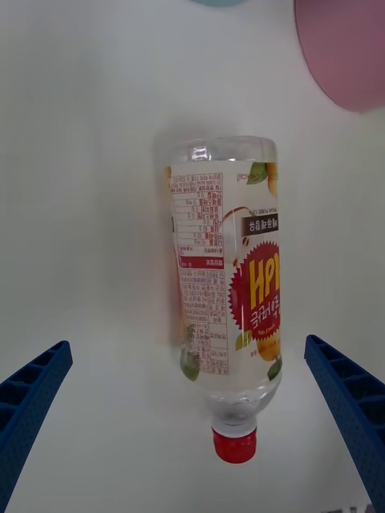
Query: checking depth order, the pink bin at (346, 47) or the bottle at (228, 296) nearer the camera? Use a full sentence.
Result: Between the pink bin at (346, 47) and the bottle at (228, 296), the one more in the foreground is the bottle.
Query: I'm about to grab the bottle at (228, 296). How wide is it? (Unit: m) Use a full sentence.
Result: The bottle at (228, 296) has a width of 0.08 metres.
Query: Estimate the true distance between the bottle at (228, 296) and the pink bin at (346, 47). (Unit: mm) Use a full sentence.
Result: The real-world distance between the bottle at (228, 296) and the pink bin at (346, 47) is approximately 201 millimetres.
